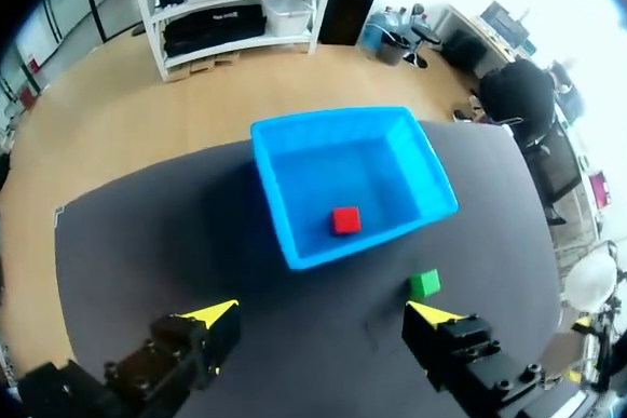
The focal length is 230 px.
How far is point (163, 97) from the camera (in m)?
1.02
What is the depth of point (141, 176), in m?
0.25
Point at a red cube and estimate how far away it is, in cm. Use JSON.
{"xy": [344, 220], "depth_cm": 26.4}
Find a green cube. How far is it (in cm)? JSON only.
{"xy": [425, 282], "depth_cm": 26.9}
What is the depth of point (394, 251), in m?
0.30
